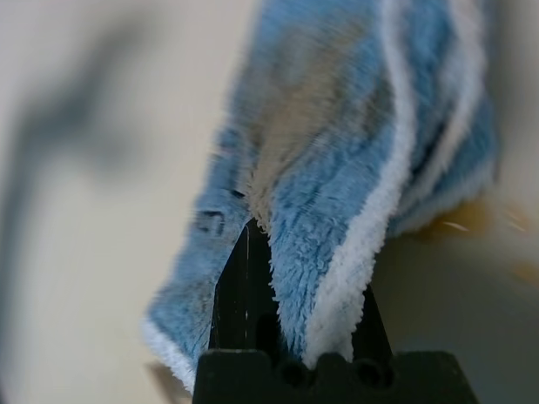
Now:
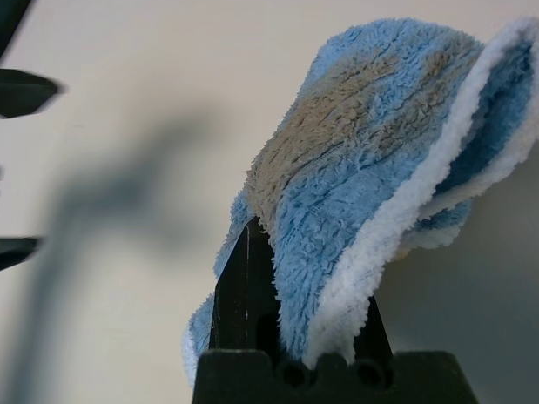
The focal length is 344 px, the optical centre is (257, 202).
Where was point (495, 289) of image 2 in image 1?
[451, 216]
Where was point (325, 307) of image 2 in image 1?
moved
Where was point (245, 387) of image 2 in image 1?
on the gripper
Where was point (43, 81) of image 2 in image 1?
out of view
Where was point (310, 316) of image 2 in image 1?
moved
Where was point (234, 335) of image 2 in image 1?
on the gripper
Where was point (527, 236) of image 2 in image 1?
[503, 145]
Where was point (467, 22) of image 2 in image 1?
out of view
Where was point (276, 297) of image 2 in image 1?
on the gripper
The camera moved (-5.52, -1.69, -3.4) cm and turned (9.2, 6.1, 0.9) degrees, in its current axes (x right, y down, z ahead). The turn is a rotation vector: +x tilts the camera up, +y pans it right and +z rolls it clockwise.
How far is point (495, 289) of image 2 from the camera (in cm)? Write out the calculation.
Match in image 1: (451, 216)
Lens distortion: small
With the camera's turn undone = (451, 216) rotated by (-9.2, -6.1, -0.9) degrees = (409, 267)
Disparity in x = 409 - 495 = -86 px
Pixels from centre = 409 - 257 = 152 px
Depth = (focal length · move right - pixels from centre · move ahead) / disparity = (344 · (-5.52) - 152 · (-3.4)) / (-86) = (-1898.88 - (-516.8)) / (-86) = -1382.08 / (-86) = 16.1 cm
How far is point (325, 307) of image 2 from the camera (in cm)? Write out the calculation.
Match in image 1: it moved, so can't triangulate
Estimated depth ≈ 7.3 cm
